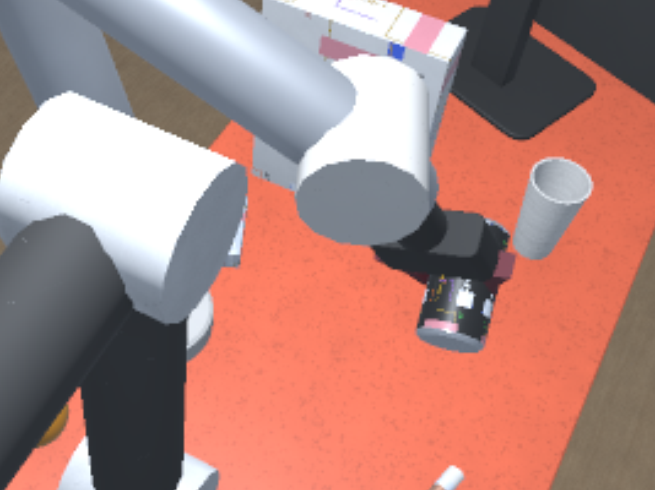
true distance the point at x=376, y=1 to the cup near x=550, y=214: 30.0 cm
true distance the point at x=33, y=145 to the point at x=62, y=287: 7.6 cm
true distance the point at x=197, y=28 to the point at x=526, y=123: 72.5 cm
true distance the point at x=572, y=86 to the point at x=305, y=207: 75.7 cm
